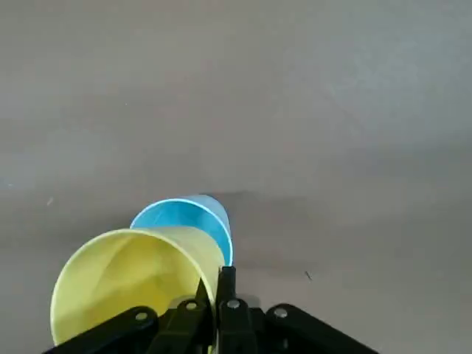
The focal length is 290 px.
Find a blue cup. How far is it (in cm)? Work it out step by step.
Location: (164, 210)
Endpoints: (149, 204), (230, 235)
Size in the image = sqrt((230 - 149)**2 + (235 - 204)**2) = 87 px
Physical size ~ 7.0 cm
Distance = focal length * physical size / size in the image = 290 * 7.0 / 87 = 23.3 cm
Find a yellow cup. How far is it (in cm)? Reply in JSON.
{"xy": [125, 268], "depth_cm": 17.2}
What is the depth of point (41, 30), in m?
0.277
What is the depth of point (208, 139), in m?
0.276
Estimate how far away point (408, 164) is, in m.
0.266
